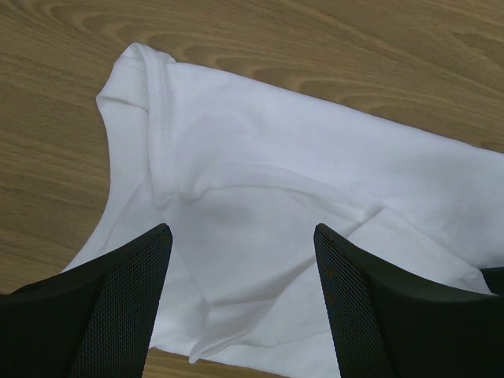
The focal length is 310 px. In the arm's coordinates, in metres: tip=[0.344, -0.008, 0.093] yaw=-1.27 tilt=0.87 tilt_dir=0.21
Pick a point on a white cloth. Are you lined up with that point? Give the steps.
White cloth: at (242, 161)
Going straight down, the gripper lands at: (235, 218)
Gap right in the image ~ 0.005 m
Gap up in the image ~ 0.040 m
Image right, in the arm's axes = (cos(yaw), sin(yaw)) = (cos(-1.27), sin(-1.27)) = (0.296, -0.955)
Image up, in the arm's axes = (-sin(yaw), cos(yaw)) = (0.955, 0.296)
Move = gap right * image right + gap up * image up = 0.005 * (0.296, -0.955) + 0.040 * (0.955, 0.296) = (0.040, 0.007) m
Goal = tip + move = (0.344, -0.008) + (0.040, 0.007) = (0.384, -0.001) m
Distance to move = sqrt(0.040**2 + 0.007**2) = 0.041 m
Lined up (within 0.02 m)? 0.041 >= 0.02, so no
